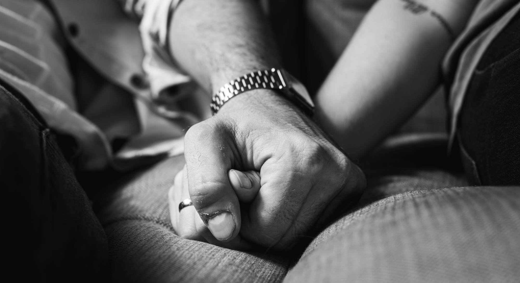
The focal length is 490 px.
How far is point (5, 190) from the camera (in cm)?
19.9
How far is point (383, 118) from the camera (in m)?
0.378
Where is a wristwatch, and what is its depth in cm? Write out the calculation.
Location: (265, 82)
Edges: (220, 88), (306, 88)
Span in the image = 306 − 220 = 86 px
Physical span ≈ 5.8 cm
Depth = focal length × physical span / span in the image = 490 × 5.8 / 86 = 33.0 cm
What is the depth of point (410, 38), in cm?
38.7
